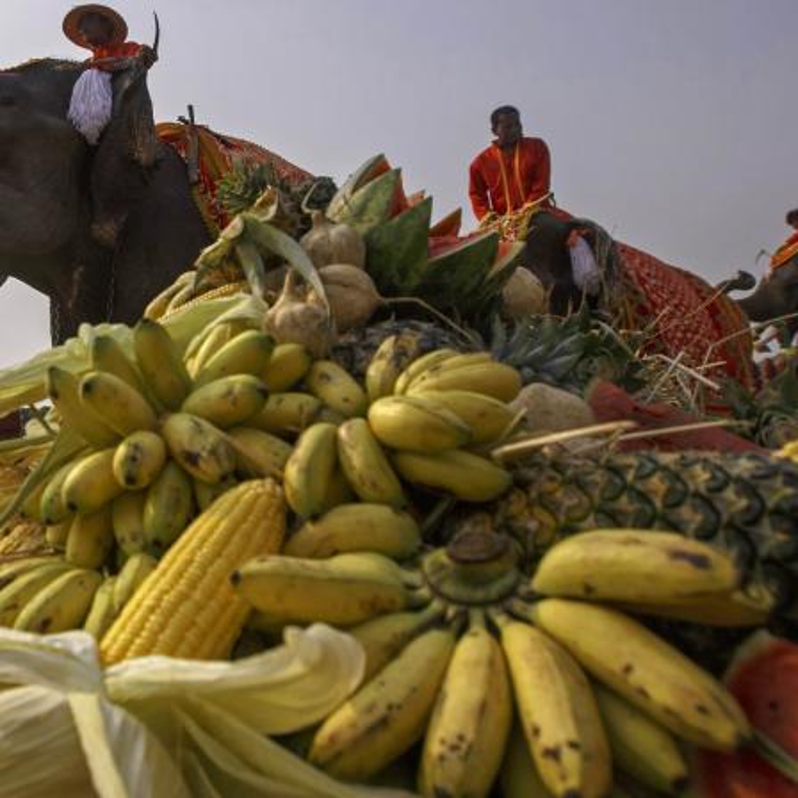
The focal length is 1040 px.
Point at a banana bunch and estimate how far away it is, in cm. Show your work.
Position in the image: (540, 674)
Edge pixels: (316, 731), (765, 617)
Size in pixels = √((765 − 316)² + (731 − 617)²) = 463 px
True size ≈ 22.2 cm
Depth = focal length × true size / size in pixels = 1040 × 22.2 / 463 = 49.9 cm
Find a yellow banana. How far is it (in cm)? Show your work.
Position in the image: (652, 576)
Edge pixels: (542, 556), (770, 599)
Size in pixels = √((770 − 542)² + (599 − 556)²) = 232 px
True size ≈ 11.2 cm
Depth = focal length × true size / size in pixels = 1040 × 11.2 / 232 = 50.2 cm
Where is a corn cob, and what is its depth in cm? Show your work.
Position in the image: (200, 581)
Edge pixels: (111, 663), (280, 485)
Size in pixels = √((280 − 111)² + (663 − 485)²) = 245 px
True size ≈ 13.6 cm
Depth = focal length × true size / size in pixels = 1040 × 13.6 / 245 = 57.7 cm
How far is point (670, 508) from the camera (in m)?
0.553
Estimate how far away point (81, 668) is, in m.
0.515
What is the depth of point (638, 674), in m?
0.484
